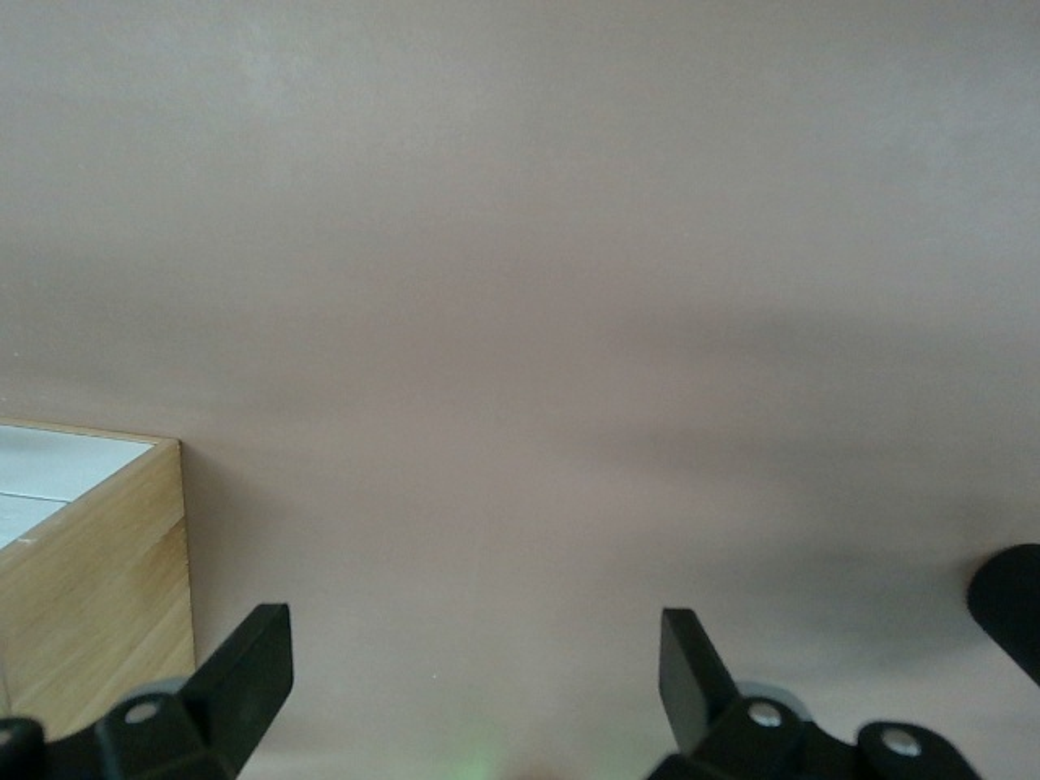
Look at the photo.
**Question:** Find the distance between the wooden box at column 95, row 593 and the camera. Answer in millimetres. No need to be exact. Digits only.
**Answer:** 452

